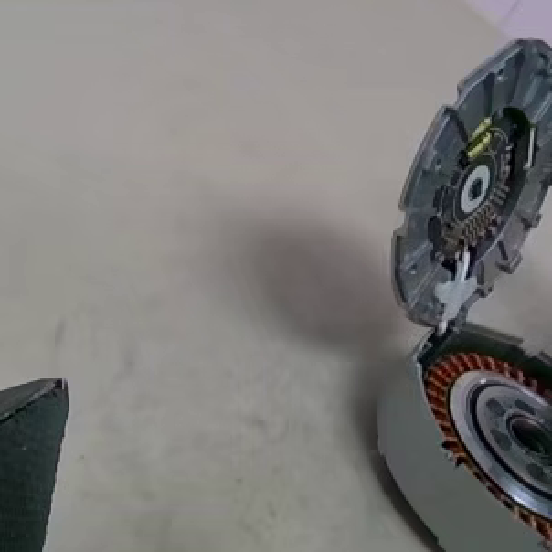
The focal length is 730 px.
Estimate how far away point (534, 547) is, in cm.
18.9
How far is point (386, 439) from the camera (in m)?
0.212
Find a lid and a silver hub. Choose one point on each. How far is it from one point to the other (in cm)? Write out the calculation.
Lid: at (483, 169), depth ≈ 21.6 cm
Silver hub: at (505, 423), depth ≈ 21.6 cm
Gap in the image plane ≈ 7.7 cm
Depth gap = 21.6 − 21.6 = 0.0 cm
Straight-line distance = √(gap in the image plane² + depth gap²) = √(7.7² + 0.0²) = 7.7 cm
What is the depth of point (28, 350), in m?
0.192
